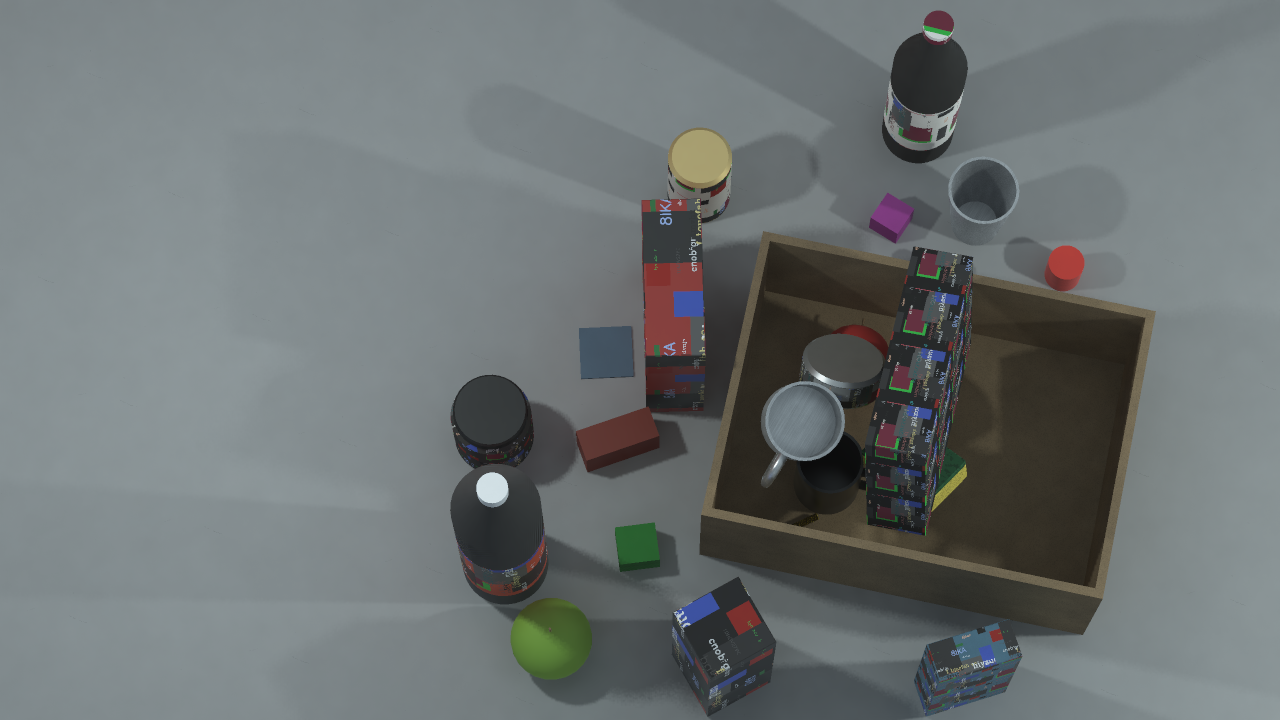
Input: What distance is the spot at pixel <417, 100> from the camera at?
Output: 3.81 m
Input: What's the depth to the block at <617, 439>?
Output: 3.66 m
Input: Has the bottle at <500, 533> got more than 8 m of space between it and the camera?
Output: no
Input: Measure the straight-line distance from the box at <673, 304> to the bottle at <500, 533>.
Output: 0.30 m
Input: Determine the distance from the mug at <800, 425> to the block at <617, 439>.
Output: 0.20 m
Input: Where along the depth axis is the mug at <800, 425>, counting from the camera?
Output: 3.58 m
